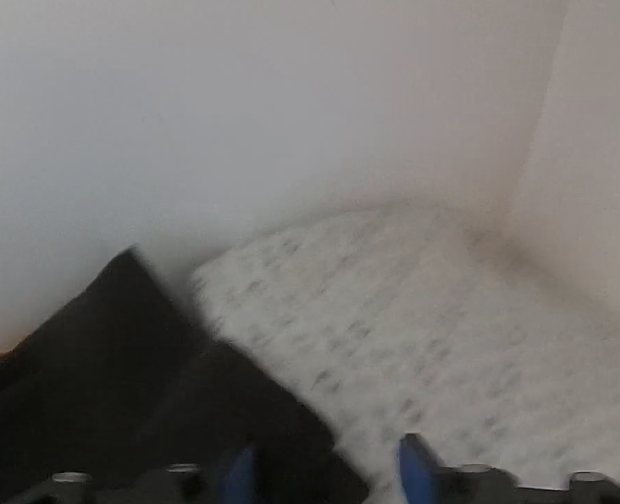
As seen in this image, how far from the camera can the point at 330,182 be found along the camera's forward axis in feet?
1.161

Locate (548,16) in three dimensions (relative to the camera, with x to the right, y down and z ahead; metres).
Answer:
(0.194, -0.204, 0.372)

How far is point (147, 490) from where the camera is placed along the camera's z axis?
0.082 meters

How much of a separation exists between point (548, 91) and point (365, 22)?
19.4cm

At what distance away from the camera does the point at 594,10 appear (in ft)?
1.174

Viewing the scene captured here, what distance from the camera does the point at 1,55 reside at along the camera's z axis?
8.93 inches

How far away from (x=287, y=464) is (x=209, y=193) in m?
0.216

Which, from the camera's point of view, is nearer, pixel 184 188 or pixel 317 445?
pixel 317 445

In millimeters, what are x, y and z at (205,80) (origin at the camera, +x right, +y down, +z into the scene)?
(-61, -101, 288)

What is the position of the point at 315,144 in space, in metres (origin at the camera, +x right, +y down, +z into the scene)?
(0.003, -0.071, 0.337)

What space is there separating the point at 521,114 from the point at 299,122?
0.202m

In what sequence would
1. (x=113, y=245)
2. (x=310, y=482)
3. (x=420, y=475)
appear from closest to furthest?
(x=420, y=475) < (x=310, y=482) < (x=113, y=245)

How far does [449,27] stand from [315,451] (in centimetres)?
31.6

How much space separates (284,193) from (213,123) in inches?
2.74

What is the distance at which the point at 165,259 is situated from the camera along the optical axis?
0.322 m

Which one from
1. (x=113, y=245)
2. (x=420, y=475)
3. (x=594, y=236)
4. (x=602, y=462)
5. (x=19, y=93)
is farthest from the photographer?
(x=594, y=236)

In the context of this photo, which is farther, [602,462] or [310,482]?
[602,462]

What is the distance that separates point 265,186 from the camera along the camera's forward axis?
0.334 m

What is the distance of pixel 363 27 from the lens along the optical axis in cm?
31.5

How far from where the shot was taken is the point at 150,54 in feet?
0.875

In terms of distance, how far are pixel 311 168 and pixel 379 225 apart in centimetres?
6.1

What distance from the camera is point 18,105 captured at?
24.2cm

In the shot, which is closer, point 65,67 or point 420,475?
point 420,475
